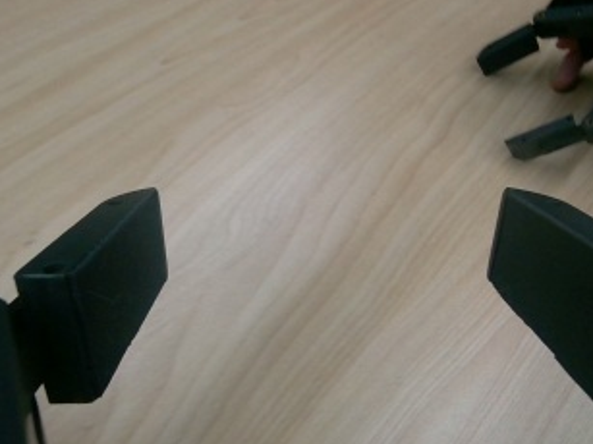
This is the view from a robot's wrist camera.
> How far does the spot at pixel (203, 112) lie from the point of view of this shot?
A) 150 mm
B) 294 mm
B)
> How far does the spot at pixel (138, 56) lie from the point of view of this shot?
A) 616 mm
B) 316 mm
B)
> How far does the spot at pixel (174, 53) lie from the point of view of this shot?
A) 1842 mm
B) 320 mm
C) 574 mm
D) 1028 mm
B)
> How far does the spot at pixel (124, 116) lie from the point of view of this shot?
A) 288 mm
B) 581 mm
A)
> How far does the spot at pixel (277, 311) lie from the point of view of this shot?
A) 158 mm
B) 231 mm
B)
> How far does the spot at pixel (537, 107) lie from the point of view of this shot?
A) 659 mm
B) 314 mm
B)
